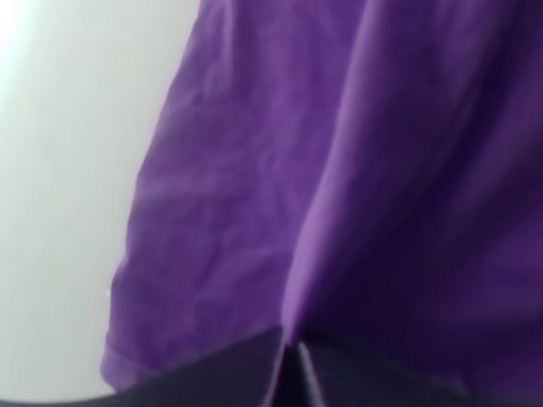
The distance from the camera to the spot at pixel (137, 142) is 21 cm.
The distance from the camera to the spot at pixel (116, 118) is 23 cm.
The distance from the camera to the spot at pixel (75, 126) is 24 cm.
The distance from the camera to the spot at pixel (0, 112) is 30 cm.
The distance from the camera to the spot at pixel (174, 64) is 21 cm.
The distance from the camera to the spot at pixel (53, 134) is 26 cm.
